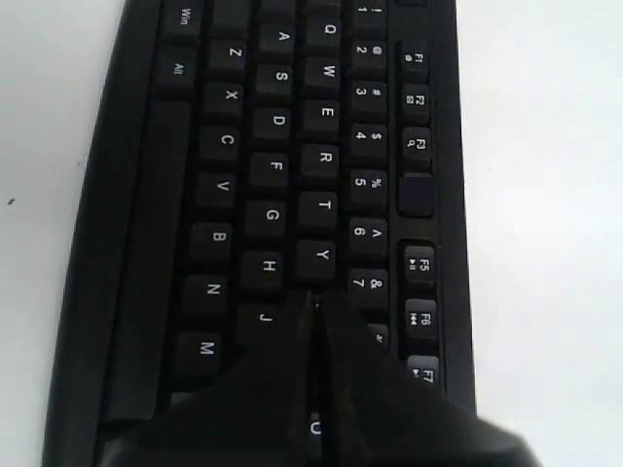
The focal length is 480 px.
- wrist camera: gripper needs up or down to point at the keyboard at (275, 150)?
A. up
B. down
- A.
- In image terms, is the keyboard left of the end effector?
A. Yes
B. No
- A.
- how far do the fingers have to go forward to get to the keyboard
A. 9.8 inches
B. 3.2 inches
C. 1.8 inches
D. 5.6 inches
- B.
